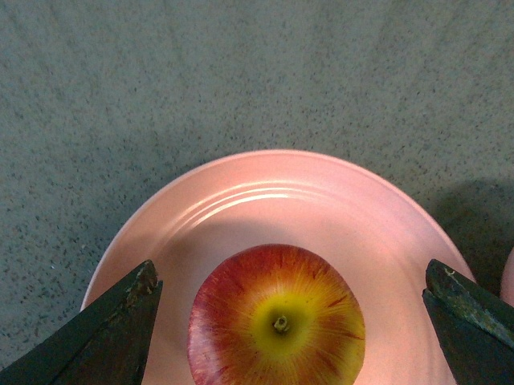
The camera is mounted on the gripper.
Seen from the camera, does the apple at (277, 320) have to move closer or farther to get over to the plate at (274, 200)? farther
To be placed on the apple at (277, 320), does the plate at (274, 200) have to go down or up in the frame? down
